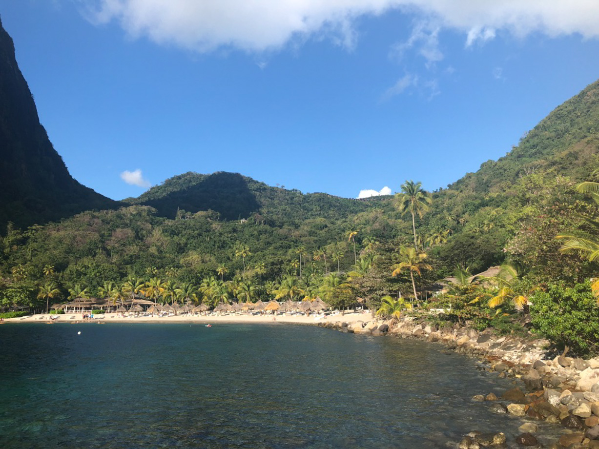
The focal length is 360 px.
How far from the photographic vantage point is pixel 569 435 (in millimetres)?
10945

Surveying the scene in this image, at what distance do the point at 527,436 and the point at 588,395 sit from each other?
428 cm

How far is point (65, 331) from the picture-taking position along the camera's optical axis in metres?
49.2

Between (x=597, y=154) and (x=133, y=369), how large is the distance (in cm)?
7950

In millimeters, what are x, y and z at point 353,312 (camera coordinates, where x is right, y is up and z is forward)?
(8959, -14619, 60125)

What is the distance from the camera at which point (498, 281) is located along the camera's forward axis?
28.8m

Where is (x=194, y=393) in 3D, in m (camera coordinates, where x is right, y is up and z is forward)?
(-5.20, -8.35, 17.78)

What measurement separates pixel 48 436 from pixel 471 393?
16999 millimetres

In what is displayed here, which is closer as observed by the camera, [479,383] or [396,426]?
[396,426]

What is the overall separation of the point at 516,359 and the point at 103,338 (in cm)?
4122

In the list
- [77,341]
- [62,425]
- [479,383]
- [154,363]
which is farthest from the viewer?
[77,341]

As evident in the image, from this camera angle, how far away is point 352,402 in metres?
15.7

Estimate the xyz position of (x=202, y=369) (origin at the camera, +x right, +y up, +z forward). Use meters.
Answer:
(-6.39, -9.53, 23.72)

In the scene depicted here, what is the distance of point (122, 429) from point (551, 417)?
604 inches

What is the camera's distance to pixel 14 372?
77.2ft

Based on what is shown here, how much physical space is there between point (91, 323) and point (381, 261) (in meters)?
52.1

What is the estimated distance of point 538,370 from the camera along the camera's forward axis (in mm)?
17984

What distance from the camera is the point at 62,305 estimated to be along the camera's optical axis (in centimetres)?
7581

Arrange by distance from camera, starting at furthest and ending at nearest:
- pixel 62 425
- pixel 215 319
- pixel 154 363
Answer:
pixel 215 319 > pixel 154 363 > pixel 62 425

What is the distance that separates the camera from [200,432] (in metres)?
12.7

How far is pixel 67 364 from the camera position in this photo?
26.1 metres

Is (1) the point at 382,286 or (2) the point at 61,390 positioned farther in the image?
(1) the point at 382,286

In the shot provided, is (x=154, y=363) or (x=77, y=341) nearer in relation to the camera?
(x=154, y=363)
